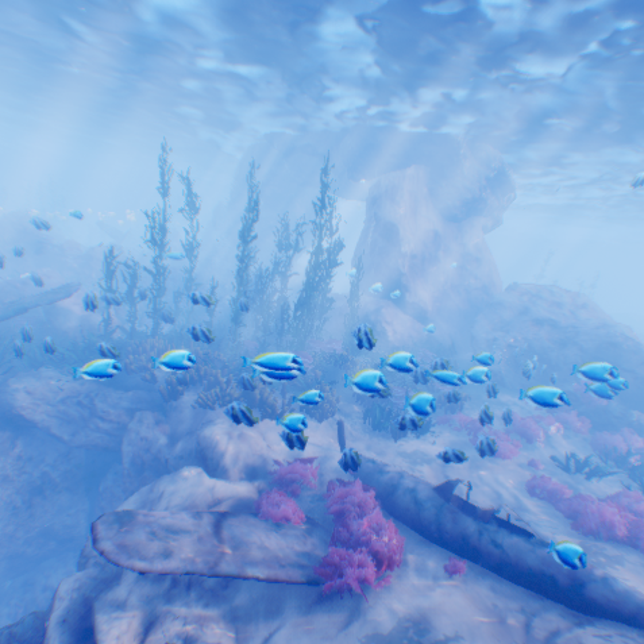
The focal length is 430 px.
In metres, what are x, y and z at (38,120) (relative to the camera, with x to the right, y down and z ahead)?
(-27.19, -19.04, 45.60)

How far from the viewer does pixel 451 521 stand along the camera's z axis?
828cm

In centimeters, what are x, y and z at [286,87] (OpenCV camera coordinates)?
(-161, -1129, 2254)

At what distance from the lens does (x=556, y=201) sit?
3869cm

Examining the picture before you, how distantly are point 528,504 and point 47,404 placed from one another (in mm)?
14368

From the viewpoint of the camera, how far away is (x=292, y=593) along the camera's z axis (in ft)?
23.1

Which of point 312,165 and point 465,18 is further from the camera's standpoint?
point 312,165

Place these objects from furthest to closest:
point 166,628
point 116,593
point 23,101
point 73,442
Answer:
point 23,101, point 73,442, point 116,593, point 166,628

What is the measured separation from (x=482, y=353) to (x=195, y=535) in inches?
251

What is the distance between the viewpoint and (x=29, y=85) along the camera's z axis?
32.1m

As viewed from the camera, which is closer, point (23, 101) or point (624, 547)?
point (624, 547)

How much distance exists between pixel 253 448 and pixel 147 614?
479cm

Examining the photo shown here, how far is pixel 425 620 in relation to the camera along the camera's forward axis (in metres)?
5.95

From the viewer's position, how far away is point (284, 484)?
9.85 metres

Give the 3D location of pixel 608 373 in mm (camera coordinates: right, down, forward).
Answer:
(5625, 1029, 8112)

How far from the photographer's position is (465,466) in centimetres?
1250

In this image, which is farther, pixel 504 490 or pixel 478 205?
pixel 478 205

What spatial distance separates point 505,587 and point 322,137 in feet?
91.5

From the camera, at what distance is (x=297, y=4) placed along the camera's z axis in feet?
48.6

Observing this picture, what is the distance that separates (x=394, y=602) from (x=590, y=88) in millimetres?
18569

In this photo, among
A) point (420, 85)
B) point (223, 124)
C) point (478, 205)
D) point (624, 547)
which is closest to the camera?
point (624, 547)

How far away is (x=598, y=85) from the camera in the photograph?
52.7 feet

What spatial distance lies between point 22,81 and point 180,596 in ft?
118
